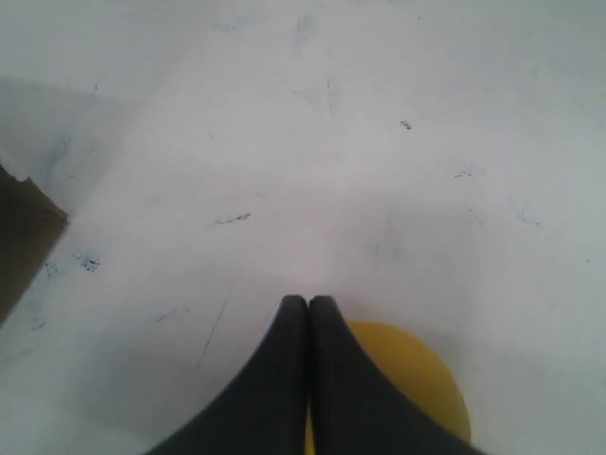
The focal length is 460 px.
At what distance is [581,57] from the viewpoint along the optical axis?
27.5 centimetres

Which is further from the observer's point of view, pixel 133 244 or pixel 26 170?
pixel 26 170

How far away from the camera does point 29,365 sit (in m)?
0.193

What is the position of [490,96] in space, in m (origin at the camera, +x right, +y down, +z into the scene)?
(0.106, -0.062, 0.262)

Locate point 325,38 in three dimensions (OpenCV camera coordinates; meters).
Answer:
(0.016, -0.112, 0.311)

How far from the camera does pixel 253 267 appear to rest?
211 millimetres

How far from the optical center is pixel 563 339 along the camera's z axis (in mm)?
179

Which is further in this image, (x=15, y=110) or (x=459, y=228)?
(x=15, y=110)

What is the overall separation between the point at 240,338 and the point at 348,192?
0.088 meters

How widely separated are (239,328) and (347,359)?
11.6 centimetres

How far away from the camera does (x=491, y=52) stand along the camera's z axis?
28.5 cm

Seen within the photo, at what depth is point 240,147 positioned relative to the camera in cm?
25.8

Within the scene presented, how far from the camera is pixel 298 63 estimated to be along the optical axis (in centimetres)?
29.8

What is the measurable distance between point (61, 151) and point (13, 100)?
68 millimetres

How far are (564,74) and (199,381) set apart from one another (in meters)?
0.252

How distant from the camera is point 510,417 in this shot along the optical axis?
0.542ft

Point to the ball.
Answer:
(412, 375)

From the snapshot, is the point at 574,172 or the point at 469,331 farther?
the point at 574,172
